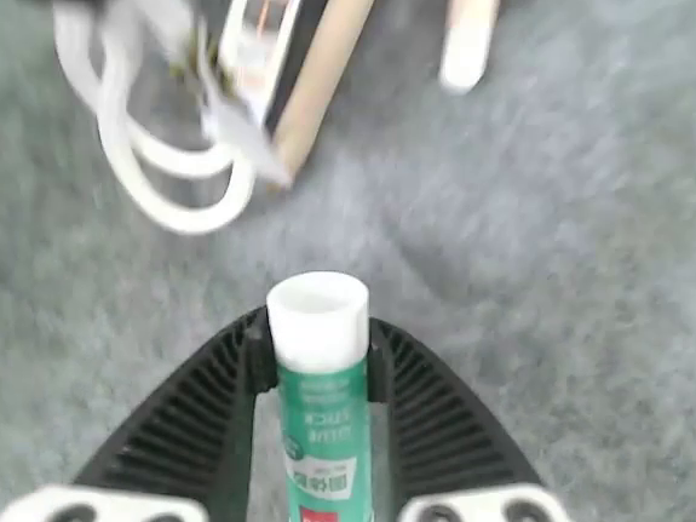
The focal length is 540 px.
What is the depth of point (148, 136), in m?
0.153
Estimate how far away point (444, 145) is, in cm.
15.9
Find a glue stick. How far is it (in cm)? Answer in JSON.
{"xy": [321, 416], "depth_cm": 11.8}
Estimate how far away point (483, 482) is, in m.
0.083
